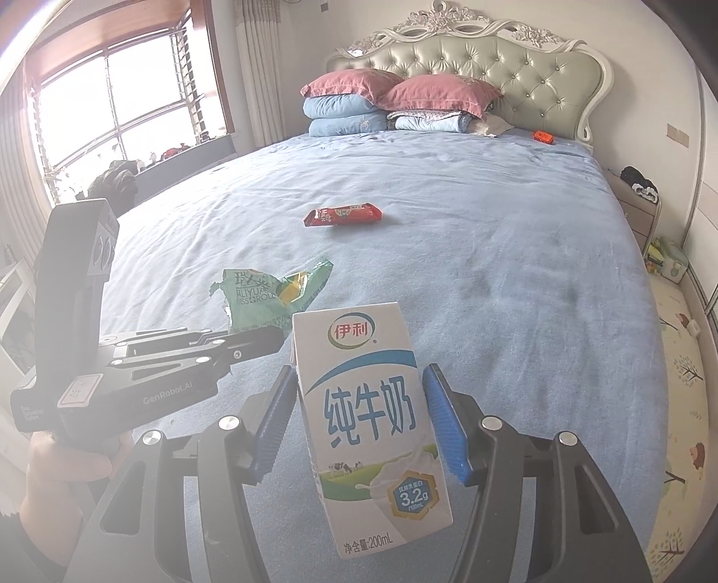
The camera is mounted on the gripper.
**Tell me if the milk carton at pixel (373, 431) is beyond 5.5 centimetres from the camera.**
Yep.

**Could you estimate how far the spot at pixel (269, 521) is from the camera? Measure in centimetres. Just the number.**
11.7

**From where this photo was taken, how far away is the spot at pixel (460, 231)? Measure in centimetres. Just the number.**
34.0

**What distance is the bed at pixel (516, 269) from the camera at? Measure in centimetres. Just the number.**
26.8

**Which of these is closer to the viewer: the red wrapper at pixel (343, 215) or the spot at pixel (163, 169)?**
red wrapper at pixel (343, 215)

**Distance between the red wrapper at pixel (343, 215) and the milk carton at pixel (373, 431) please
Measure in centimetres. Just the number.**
33.0

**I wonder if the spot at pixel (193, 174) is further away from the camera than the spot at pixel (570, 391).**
Yep.

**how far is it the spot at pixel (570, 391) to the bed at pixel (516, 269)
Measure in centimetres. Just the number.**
15.5

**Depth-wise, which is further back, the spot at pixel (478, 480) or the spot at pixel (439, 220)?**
spot at pixel (439, 220)

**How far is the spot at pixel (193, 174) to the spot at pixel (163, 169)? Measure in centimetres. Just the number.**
26.1

